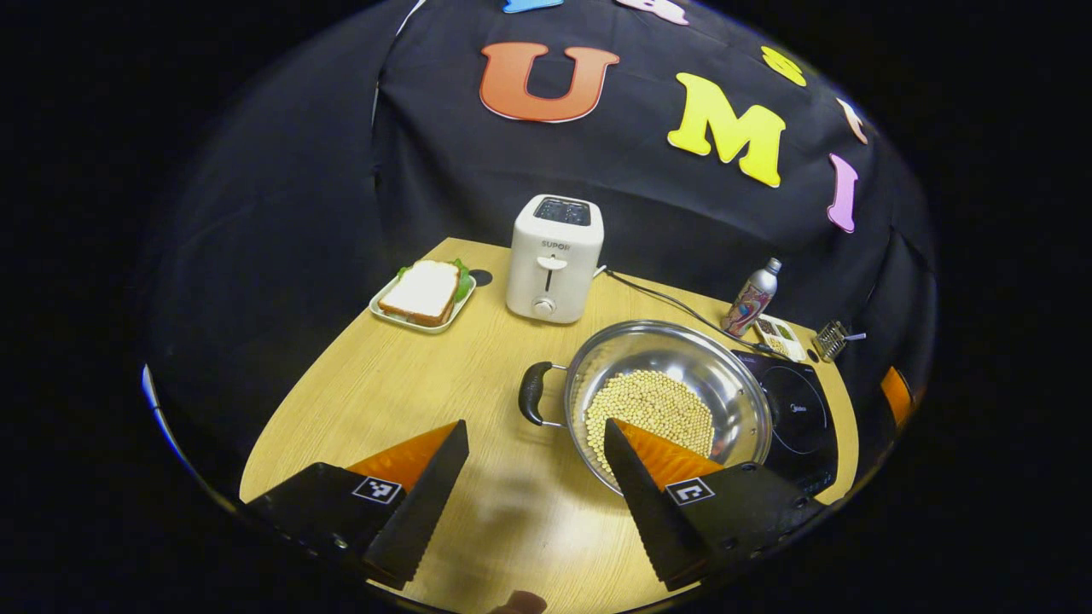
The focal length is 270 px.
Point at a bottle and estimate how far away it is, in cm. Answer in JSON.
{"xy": [760, 286], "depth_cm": 38.3}
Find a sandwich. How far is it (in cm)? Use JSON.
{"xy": [419, 299], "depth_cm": 36.2}
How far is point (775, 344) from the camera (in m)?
0.43
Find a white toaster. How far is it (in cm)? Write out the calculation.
Position in the image: (559, 223)
Edges: (511, 249), (596, 267)
Apparent size = √((596 - 511)² + (267 - 249)²) = 87 px
Physical size ≈ 11.7 cm
Depth = focal length · physical size / apparent size = 270 · 11.7 / 87 = 36.3 cm
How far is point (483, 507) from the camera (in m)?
0.19
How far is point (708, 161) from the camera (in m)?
0.48
